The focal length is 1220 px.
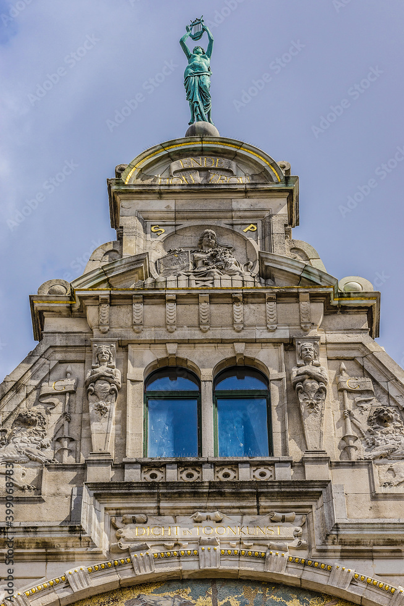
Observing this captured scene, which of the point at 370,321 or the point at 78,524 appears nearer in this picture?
the point at 78,524

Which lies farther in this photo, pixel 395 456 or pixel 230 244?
pixel 230 244

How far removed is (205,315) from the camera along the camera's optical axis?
2195 cm

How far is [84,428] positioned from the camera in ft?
67.7

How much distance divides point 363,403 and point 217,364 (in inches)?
103

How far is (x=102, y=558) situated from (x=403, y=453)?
5.24 metres

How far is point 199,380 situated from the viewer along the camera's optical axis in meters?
21.4

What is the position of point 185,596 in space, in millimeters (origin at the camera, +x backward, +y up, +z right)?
(-18392, -4414, -246)

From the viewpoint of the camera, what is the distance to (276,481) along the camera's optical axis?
19.3m

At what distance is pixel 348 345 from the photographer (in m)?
22.0

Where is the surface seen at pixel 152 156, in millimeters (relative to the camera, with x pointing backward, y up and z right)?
(-25343, 3035, -1031)

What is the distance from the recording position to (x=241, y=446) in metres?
20.8

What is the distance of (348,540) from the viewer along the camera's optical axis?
18.7 meters

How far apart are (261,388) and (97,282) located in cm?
374

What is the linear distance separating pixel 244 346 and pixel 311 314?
143cm

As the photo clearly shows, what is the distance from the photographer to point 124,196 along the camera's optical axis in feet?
80.3

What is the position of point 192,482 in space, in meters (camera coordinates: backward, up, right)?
(-19.31, -2.84, -0.15)

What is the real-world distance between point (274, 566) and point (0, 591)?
4117 mm

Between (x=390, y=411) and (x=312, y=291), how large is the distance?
281 cm

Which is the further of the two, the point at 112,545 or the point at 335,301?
the point at 335,301

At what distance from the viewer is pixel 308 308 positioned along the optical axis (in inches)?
871
